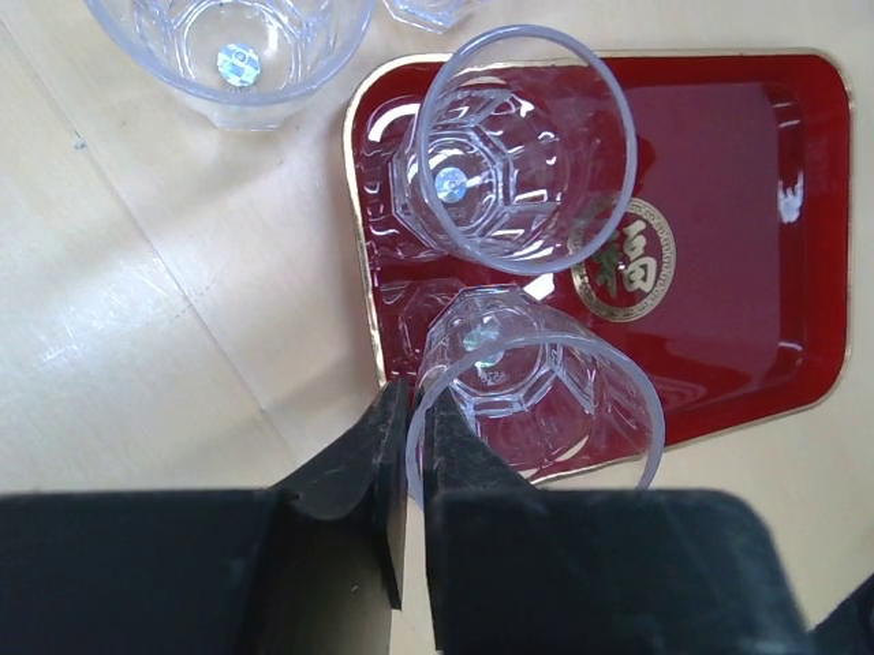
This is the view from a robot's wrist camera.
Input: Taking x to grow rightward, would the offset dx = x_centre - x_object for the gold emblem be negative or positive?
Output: Negative.
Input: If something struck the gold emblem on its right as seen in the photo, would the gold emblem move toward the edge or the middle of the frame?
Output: The middle.
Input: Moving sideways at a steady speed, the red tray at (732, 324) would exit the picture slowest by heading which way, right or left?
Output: Left.
